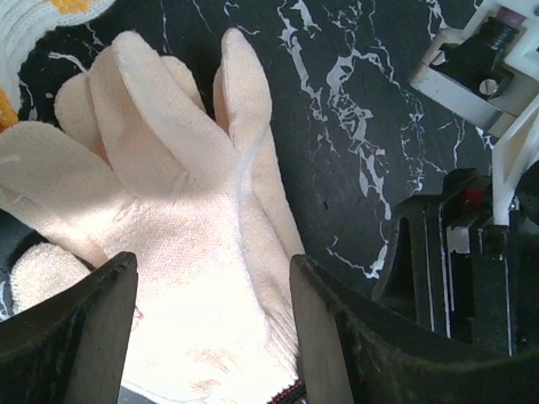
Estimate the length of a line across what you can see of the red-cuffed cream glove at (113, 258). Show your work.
Physical size ≈ 14.0 cm
Edges: (11, 280), (293, 220)
Apparent size = √((293 - 11)² + (280 - 220)²) = 288 px
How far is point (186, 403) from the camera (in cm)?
22.6
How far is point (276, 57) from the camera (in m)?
0.237
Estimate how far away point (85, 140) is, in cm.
19.1
